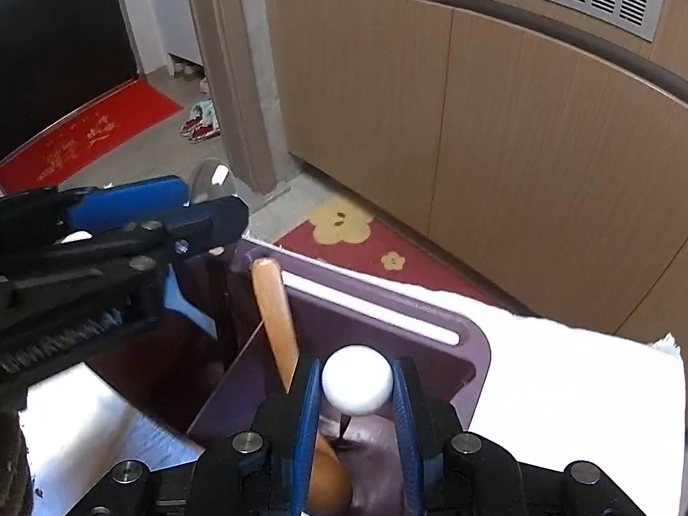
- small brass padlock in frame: No
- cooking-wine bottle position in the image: Not in view
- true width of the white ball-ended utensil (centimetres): 2
